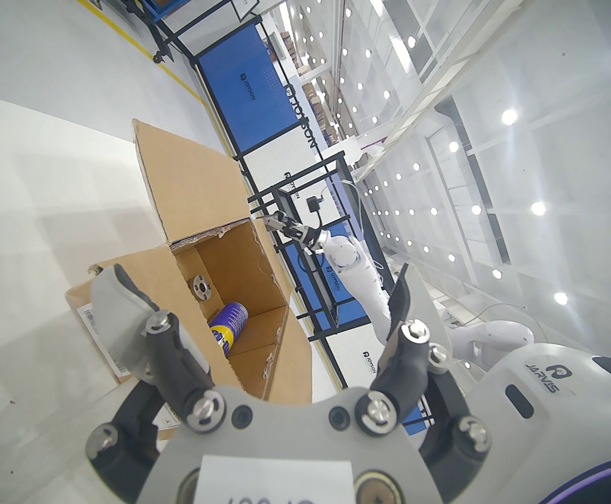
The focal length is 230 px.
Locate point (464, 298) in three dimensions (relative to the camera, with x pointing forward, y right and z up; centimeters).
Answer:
(531.8, 412.2, -100.0)

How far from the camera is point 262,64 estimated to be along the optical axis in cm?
297.3

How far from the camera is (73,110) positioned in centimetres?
109.8

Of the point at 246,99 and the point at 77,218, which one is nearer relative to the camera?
the point at 77,218

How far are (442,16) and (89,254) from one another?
5.163 meters

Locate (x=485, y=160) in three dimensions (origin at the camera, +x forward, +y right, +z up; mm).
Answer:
(3941, 3501, 1732)

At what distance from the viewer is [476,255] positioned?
191.31 inches

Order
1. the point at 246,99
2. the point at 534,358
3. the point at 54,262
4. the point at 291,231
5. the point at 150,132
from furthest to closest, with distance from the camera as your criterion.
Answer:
the point at 246,99 > the point at 291,231 > the point at 534,358 > the point at 54,262 > the point at 150,132

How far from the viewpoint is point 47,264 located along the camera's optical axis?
25.1 cm

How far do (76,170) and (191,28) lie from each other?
12.285ft

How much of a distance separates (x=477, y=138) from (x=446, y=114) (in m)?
0.777

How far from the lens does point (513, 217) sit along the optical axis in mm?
3897

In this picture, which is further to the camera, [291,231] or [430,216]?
[430,216]

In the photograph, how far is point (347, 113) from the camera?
574.1 cm

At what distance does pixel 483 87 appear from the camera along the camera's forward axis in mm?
3431

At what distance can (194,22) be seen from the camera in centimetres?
246.2

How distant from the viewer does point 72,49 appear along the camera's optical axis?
118.8 centimetres

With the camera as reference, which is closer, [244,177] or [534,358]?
[534,358]

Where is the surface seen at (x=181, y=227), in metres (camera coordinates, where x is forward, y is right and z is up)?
(0.243, -0.119, 0.030)

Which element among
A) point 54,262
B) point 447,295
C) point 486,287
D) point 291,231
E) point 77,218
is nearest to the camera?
point 54,262

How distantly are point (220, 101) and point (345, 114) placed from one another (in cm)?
381.2

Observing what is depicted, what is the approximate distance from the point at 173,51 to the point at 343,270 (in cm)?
364.7

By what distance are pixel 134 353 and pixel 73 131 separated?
464mm
